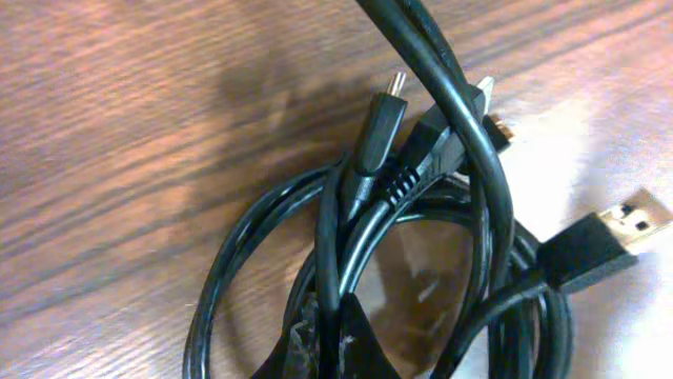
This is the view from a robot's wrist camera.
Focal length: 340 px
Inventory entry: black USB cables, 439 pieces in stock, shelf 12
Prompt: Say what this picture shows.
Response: A bundle of black cables with metal-tipped plugs lies on a brown wooden surface.

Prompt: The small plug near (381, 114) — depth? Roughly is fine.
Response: 0.09 m.

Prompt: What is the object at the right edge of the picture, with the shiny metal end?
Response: A USB plug on a black cable

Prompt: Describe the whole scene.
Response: Several black cables are looped and bunched together on a brown surface with a wood grain. A few plugs with metal tips stick out of the bundle, and one points off to the right. Light reflects off the surface on the right side.

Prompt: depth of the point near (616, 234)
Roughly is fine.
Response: 0.08 m.

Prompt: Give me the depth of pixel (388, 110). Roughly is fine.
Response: 0.09 m.

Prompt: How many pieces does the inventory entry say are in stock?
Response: The entry lists 439 pieces in stock.

